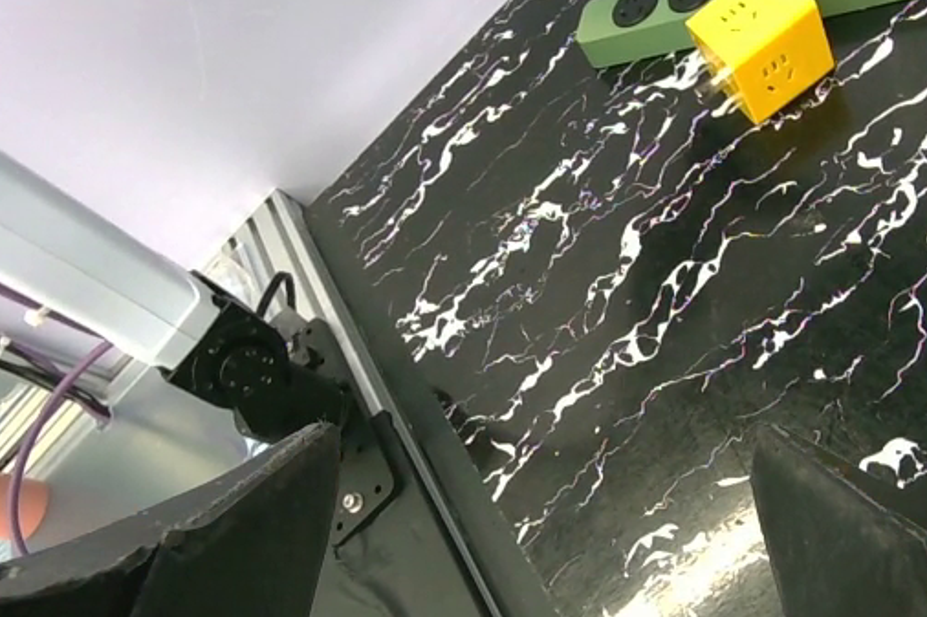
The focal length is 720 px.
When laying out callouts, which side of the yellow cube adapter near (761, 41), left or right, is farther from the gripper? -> right
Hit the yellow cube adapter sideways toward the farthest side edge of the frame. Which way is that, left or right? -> left
